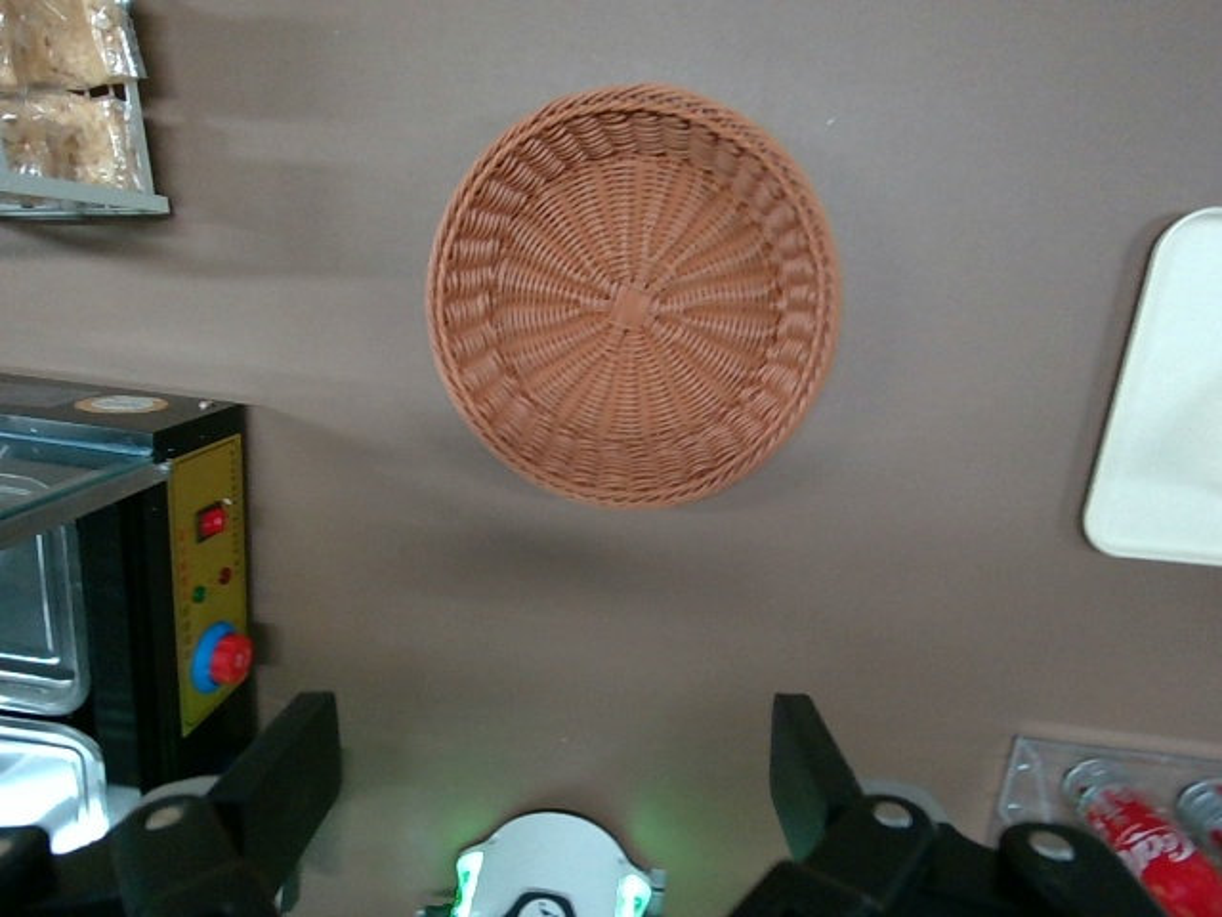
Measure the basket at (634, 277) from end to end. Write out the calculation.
Actual span ≈ 28.9 cm
Edges: (633, 86), (633, 505)
Apparent span = 505 - 86 = 419 px
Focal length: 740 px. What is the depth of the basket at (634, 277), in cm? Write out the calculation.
Depth = focal length × actual span / apparent span = 740 × 28.9 / 419 = 51.0 cm
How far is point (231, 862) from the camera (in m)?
0.091
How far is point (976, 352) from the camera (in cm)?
56.9
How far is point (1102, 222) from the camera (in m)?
0.538
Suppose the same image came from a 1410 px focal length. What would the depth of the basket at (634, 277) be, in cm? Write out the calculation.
Depth = focal length × actual span / apparent span = 1410 × 28.9 / 419 = 97.3 cm
